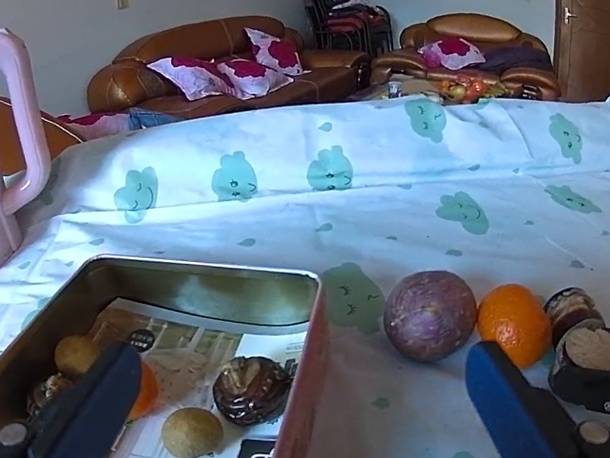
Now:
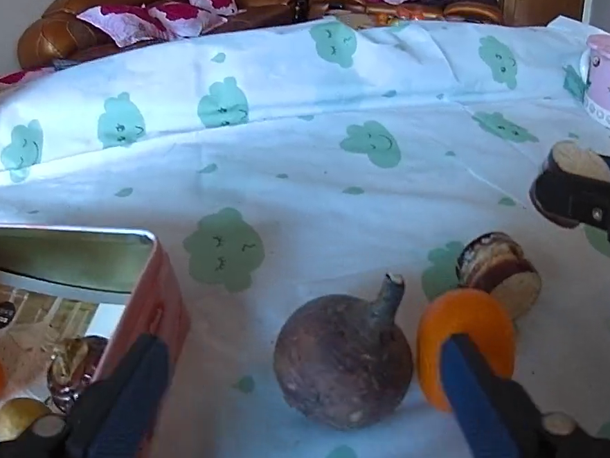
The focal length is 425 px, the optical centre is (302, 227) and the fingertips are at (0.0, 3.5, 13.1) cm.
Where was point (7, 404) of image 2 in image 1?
[180, 412]
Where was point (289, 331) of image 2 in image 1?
[414, 363]
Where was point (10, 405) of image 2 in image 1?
[185, 413]
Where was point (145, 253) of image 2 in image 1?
[308, 290]
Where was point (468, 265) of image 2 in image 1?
[551, 311]
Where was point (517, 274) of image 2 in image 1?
[587, 320]
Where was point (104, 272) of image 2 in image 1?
[248, 307]
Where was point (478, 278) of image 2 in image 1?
[558, 321]
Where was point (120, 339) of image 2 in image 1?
[307, 356]
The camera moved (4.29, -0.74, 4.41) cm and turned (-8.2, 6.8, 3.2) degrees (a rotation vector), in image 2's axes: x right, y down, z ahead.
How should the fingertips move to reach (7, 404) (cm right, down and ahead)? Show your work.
Match in image 1: (180, 412)
Lens distortion: too large to triangulate
Depth ≈ 12.7 cm
Right of the camera ≈ -11.6 cm
Down from the camera ≈ 7.0 cm
Offset = (right, down, depth) - fingertips = (-11.6, 7.0, 12.7) - (0.0, 3.5, 13.1) = (-11.6, 3.5, -0.4) cm
Would closing now pinch that exact spot? no
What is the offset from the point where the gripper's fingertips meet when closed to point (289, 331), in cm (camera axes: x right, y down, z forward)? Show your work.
Match in image 1: (414, 363)
Lens distortion: too large to triangulate
Depth ≈ 13.9 cm
Right of the camera = (x - centre x) × depth / focal length = (289 - 302) × 13.9 / 425 = -0.4 cm
Down from the camera = (y - centre y) × depth / focal length = (331 - 227) × 13.9 / 425 = 3.4 cm
Offset = (right, down, depth) - fingertips = (-0.4, 3.4, 13.9) - (0.0, 3.5, 13.1) = (-0.4, -0.1, 0.8) cm
Would closing now pinch that exact spot? maybe
